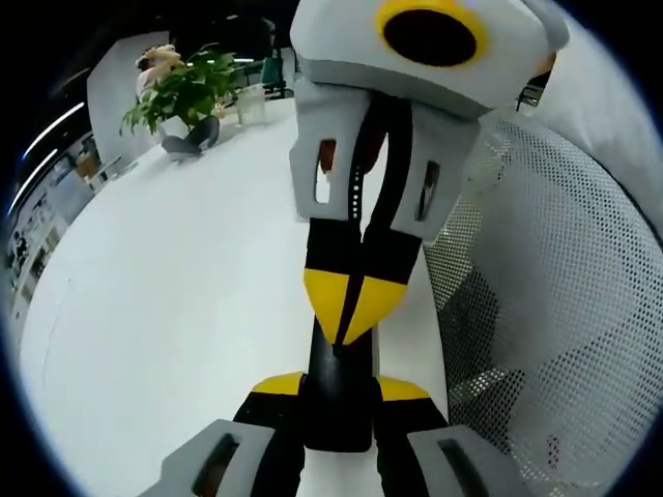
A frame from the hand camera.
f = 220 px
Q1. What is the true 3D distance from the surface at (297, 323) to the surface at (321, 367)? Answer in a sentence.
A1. Going straight from the surface at (297, 323) to the surface at (321, 367) covers 4.4 centimetres.

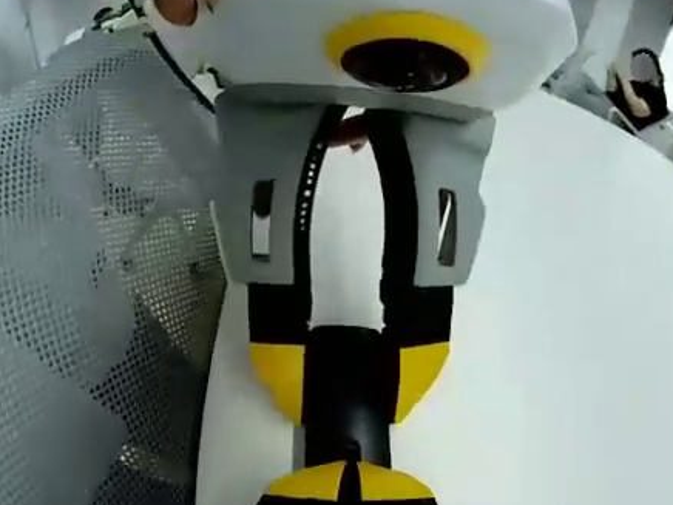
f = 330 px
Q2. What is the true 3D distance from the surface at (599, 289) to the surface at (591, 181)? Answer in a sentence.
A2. Going straight from the surface at (599, 289) to the surface at (591, 181) covers 20.7 centimetres.

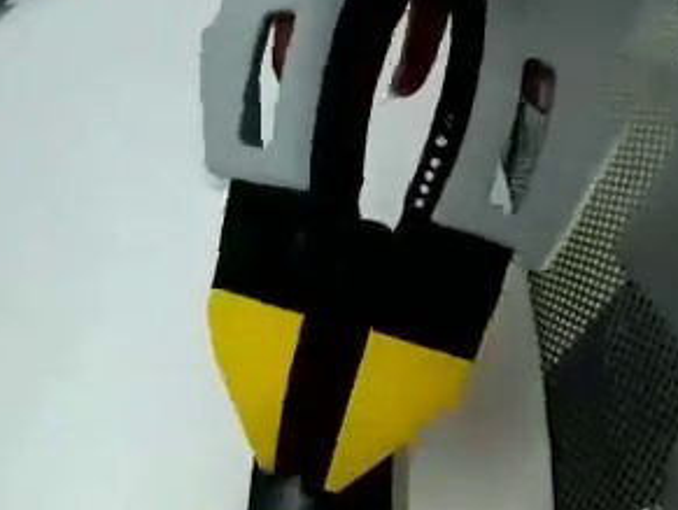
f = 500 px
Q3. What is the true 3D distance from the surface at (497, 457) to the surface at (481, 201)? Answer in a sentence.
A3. Going straight from the surface at (497, 457) to the surface at (481, 201) covers 9.3 centimetres.

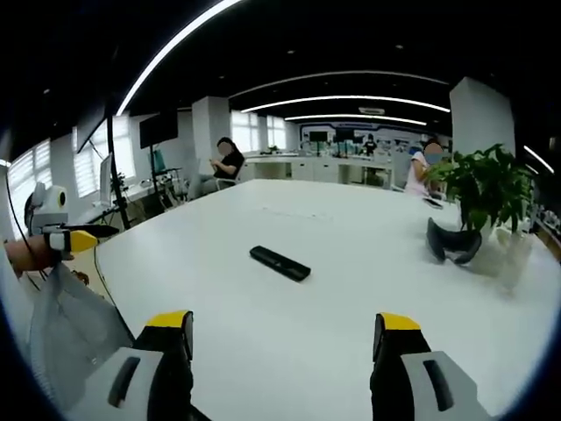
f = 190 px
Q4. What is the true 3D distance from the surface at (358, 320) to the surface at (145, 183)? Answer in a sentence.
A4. Going straight from the surface at (358, 320) to the surface at (145, 183) covers 248.1 centimetres.

